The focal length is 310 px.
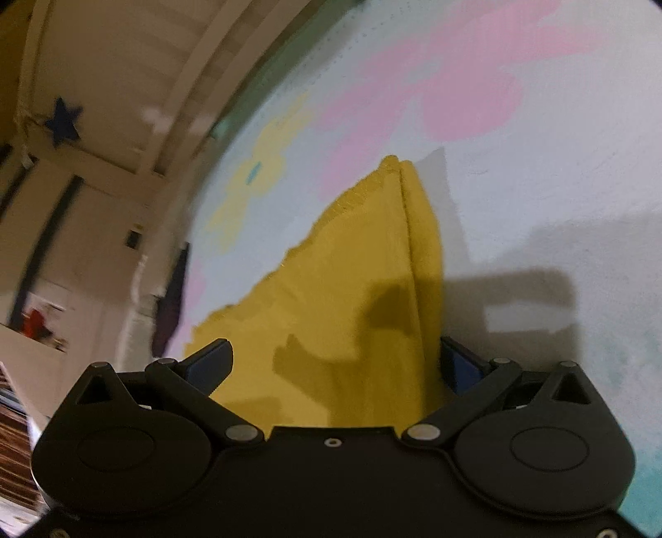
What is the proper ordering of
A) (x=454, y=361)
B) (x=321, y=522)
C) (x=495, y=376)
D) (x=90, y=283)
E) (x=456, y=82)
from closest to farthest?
(x=321, y=522) → (x=495, y=376) → (x=454, y=361) → (x=456, y=82) → (x=90, y=283)

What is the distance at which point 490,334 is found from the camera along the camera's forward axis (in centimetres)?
12.3

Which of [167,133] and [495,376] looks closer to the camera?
[495,376]

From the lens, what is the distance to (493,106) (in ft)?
0.510

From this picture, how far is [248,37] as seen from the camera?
2.350ft

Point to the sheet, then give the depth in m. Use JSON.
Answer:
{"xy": [517, 186], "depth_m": 0.132}

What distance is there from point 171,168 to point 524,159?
1.358 m

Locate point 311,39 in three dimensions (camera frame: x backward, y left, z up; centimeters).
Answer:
(-58.4, 6.3, 56.8)

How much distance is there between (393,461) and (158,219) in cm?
120.6

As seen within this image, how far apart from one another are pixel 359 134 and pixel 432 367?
226 mm

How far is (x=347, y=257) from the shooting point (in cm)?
20.3

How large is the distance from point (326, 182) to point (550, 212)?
21.6 centimetres

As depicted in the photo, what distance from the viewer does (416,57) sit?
241mm

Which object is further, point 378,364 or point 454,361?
point 378,364

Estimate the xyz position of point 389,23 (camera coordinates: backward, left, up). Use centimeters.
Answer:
(-31.4, -7.0, 34.4)

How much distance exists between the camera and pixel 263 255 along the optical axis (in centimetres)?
34.7

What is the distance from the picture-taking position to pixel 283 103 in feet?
1.735

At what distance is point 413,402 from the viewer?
0.126 m
